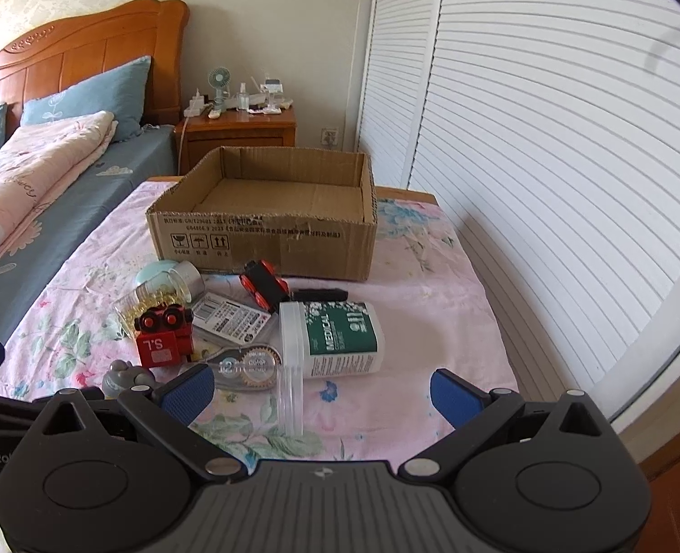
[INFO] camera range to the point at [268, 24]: 1208 mm
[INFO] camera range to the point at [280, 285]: 310 mm
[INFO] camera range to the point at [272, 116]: 1233 mm
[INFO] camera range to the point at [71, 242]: 546 mm
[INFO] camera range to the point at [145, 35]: 995 mm
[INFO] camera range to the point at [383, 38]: 1118 mm
